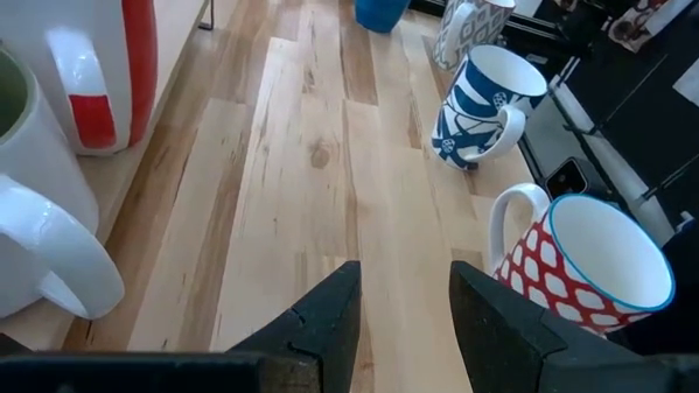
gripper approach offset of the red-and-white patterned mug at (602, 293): 8.1 cm
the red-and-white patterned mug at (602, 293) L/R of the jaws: right
